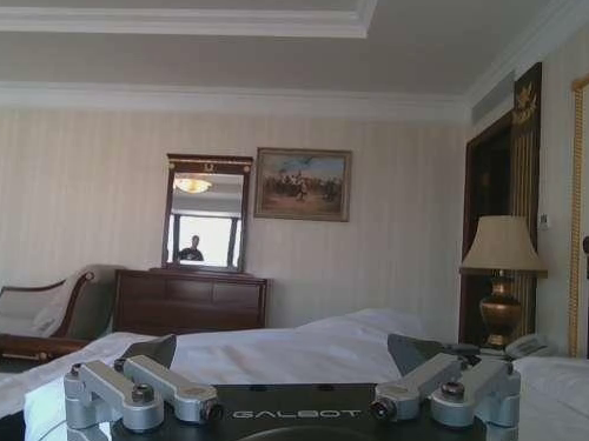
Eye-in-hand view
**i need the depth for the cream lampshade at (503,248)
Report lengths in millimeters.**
2429 mm

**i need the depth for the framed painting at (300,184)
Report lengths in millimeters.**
3952 mm

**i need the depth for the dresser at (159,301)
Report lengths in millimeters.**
3506 mm

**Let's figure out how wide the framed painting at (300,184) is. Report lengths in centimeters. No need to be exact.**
79 cm

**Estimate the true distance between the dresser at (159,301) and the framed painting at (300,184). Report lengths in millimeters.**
1520 mm

